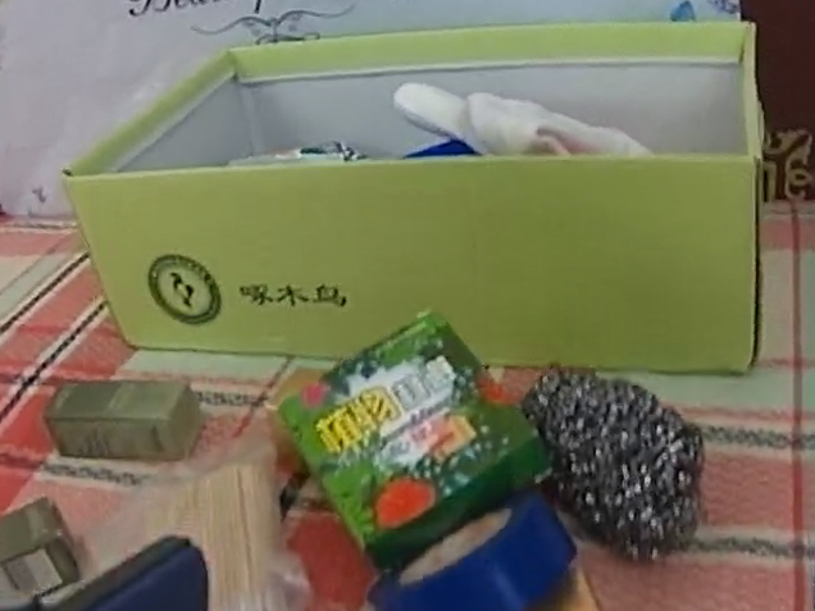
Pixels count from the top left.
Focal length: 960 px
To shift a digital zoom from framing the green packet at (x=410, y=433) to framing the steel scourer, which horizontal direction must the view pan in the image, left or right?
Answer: Right
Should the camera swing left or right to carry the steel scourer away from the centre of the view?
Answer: Left
